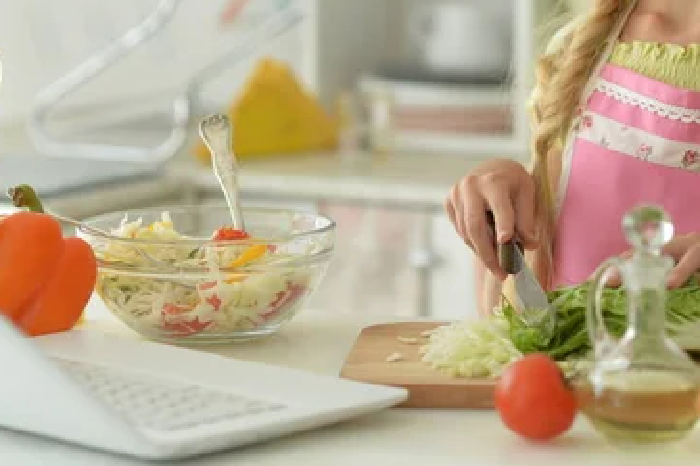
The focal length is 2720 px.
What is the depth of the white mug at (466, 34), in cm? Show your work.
Edge pixels: (414, 40), (504, 40)
Real size ≈ 12.4 cm
Apparent size = 504 - 414 = 90 px
Distance from the camera = focal length * real size / apparent size = 2720 * 12.4 / 90 = 374.8 cm
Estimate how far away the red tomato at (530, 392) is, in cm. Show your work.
Edge pixels: (536, 353), (536, 442)
Real size ≈ 6.1 cm
Apparent size = 442 - 353 = 89 px
Distance from the camera = focal length * real size / apparent size = 2720 * 6.1 / 89 = 186.4 cm
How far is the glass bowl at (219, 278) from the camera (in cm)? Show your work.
Edge pixels: (76, 233), (333, 221)
Real size ≈ 20.4 cm
Apparent size = sqrt((333 - 76)^2 + (233 - 221)^2) = 257 px
Distance from the camera = focal length * real size / apparent size = 2720 * 20.4 / 257 = 215.9 cm
